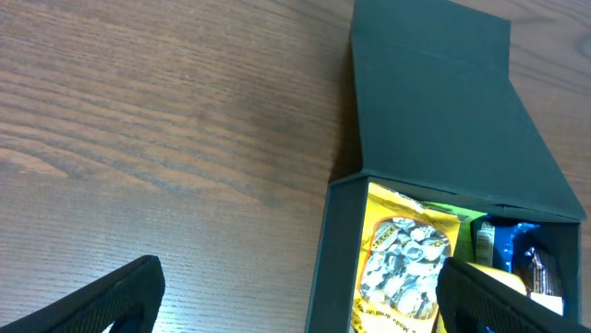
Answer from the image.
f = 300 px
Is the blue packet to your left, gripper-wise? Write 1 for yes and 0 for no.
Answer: 0
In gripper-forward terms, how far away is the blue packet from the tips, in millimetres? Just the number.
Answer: 150
